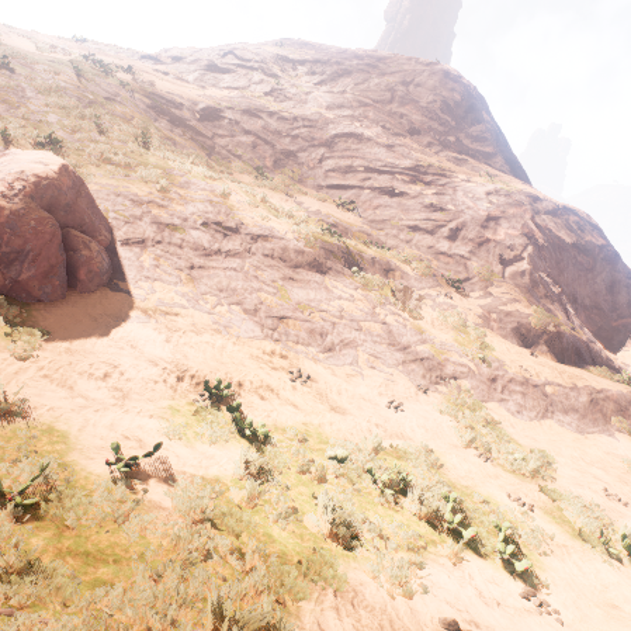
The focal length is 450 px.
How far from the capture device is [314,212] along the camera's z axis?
799 inches

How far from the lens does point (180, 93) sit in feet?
84.4

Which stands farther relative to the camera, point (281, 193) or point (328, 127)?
point (328, 127)

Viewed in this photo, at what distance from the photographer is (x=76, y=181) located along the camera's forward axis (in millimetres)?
10965

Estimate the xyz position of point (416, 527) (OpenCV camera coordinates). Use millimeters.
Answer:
(1622, 3407, 7490)

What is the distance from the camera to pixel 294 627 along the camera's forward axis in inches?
177

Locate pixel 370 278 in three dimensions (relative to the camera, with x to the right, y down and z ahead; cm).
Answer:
(204, -142, 1698)

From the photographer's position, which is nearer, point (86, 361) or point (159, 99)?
point (86, 361)

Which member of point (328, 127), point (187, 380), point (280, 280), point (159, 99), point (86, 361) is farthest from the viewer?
point (328, 127)

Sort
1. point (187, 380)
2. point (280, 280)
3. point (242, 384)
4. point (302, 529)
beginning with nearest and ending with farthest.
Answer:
point (302, 529)
point (187, 380)
point (242, 384)
point (280, 280)

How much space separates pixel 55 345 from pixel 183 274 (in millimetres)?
4337

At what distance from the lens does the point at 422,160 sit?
29245 mm

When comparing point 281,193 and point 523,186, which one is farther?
point 523,186

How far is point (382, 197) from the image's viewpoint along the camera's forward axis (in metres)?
24.2

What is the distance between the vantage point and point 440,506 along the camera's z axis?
8141 mm

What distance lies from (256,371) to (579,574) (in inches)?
280

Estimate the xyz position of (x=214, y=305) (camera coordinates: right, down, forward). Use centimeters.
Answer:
(-275, -29, 1206)

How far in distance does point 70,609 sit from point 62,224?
9233 millimetres

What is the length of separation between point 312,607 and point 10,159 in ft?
37.0

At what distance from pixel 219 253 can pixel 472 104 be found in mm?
36654

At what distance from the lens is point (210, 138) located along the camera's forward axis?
2382cm

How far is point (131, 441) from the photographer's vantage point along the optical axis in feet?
23.0

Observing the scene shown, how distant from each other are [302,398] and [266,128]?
21.4 metres
